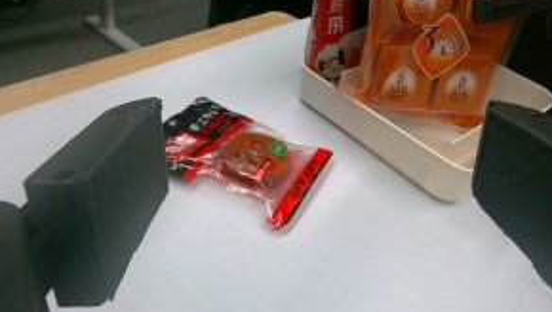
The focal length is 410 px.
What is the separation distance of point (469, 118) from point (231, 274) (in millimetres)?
292

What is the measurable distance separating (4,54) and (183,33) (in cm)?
71.7

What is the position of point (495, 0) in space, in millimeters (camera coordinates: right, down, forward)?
(198, -140, 357)

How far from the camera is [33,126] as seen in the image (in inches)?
15.13

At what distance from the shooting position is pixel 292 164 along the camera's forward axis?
37.4 cm

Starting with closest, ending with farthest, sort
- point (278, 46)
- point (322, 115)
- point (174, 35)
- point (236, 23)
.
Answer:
point (322, 115), point (278, 46), point (236, 23), point (174, 35)

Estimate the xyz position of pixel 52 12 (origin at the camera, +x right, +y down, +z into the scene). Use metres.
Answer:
(-1.040, -0.671, 1.940)

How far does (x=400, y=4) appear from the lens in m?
0.359

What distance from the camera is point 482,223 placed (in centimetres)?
37.6

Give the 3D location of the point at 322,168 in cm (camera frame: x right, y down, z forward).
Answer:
(4.3, 1.1, 38.1)

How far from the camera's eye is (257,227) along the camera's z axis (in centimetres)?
33.3

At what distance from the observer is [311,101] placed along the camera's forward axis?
45.9 cm

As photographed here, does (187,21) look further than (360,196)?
Yes

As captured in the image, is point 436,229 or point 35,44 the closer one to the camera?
point 436,229

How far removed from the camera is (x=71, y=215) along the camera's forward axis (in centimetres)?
6.7

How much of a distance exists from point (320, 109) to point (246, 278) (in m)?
0.220

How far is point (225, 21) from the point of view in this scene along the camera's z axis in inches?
64.24

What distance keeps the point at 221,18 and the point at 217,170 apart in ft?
4.539

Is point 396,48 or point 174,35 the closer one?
point 396,48

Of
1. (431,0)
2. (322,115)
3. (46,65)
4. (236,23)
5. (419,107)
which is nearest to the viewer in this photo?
(431,0)

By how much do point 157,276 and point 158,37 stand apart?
1775 millimetres

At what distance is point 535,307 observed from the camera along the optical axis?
0.314 meters

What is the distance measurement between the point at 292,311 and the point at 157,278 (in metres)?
0.094
